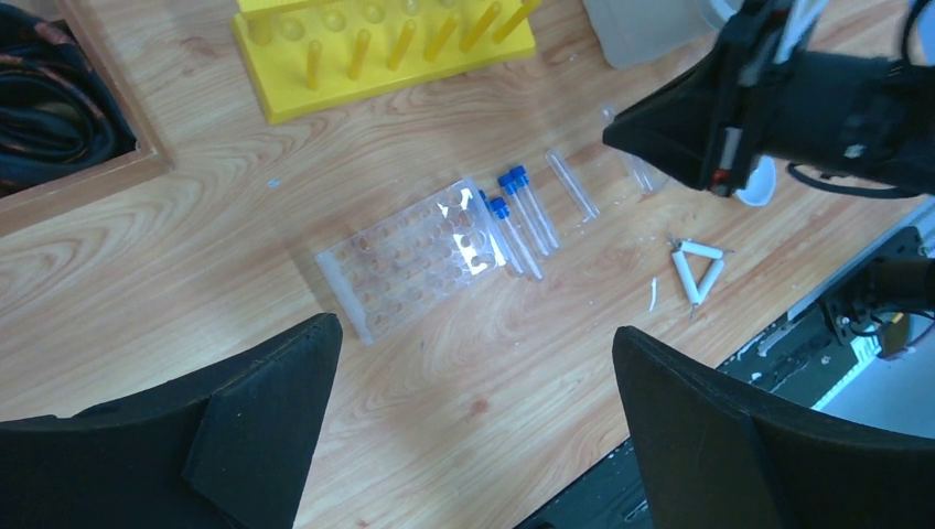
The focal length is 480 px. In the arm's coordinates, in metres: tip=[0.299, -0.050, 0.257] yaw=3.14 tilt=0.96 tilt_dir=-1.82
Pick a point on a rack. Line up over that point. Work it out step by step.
Rack: at (419, 258)
Going straight down, the gripper lands at: (375, 305)
Gap right in the picture ≈ 0.035 m
Gap up in the picture ≈ 0.039 m
Picture right, in the arm's axes = (cos(yaw), sin(yaw)) = (cos(3.14), sin(3.14)) = (-1.000, 0.002)
Picture up, in the arm's axes = (-sin(yaw), cos(yaw)) = (-0.002, -1.000)
Move = gap right × picture right + gap up × picture up = 0.035 × (-1.000, 0.002) + 0.039 × (-0.002, -1.000) = (-0.035, -0.039) m
Target = tip + move = (0.299, -0.050) + (-0.035, -0.039) = (0.264, -0.089) m
Length of the move = √((-0.035)² + (-0.039)²) = 0.052 m
Lined up already (within 0.02 m)? 0.052 ≥ 0.02, so no
